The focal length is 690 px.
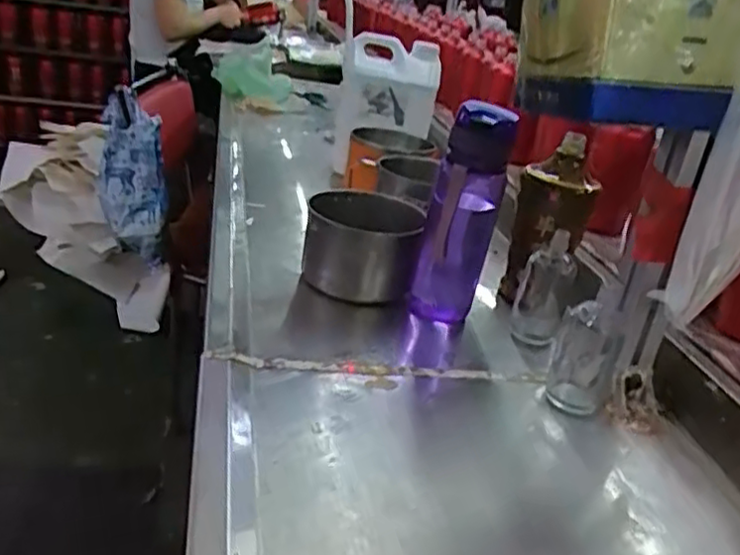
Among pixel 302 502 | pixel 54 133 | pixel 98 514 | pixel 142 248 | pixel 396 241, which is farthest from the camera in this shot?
pixel 54 133

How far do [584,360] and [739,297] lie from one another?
0.200 m

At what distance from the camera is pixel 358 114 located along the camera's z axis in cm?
108.4

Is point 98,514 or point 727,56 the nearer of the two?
point 727,56

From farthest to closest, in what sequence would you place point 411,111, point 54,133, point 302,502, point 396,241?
point 54,133, point 411,111, point 396,241, point 302,502

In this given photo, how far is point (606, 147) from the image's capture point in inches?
41.18

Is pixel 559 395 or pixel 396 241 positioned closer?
pixel 559 395

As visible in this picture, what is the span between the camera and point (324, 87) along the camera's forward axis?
5.429 ft

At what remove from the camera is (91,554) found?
90.7cm

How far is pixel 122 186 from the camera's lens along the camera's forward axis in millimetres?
1174

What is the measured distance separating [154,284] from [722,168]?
1.518 metres

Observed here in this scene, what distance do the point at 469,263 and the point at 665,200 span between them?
21.6 centimetres

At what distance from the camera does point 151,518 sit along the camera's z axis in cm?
94.0

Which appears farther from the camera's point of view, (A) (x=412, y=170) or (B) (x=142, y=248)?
(B) (x=142, y=248)

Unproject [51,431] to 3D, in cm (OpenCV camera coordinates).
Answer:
(-80.3, 38.8, 173.6)

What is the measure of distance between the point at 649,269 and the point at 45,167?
4.566ft

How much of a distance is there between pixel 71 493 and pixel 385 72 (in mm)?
746

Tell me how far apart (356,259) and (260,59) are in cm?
97.6

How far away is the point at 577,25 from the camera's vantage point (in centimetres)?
49.6

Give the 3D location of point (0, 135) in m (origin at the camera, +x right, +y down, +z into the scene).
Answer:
(-1.375, -0.530, 2.567)

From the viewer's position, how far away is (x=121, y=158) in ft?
3.734

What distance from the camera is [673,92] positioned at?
1.648 ft

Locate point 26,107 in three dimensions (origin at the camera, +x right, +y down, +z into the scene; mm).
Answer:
(-1151, -570, 2310)
